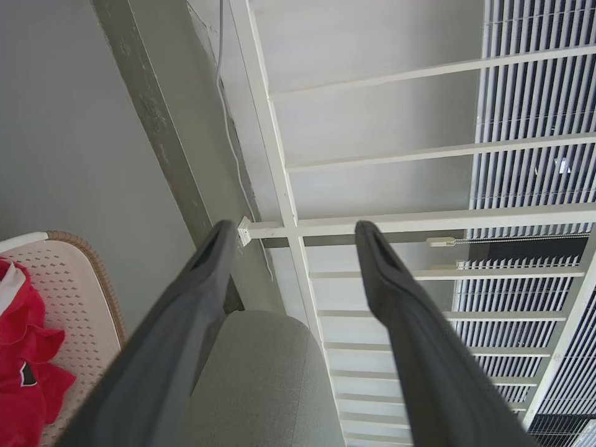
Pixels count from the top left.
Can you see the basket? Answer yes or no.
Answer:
yes
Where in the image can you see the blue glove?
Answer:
blue glove not found
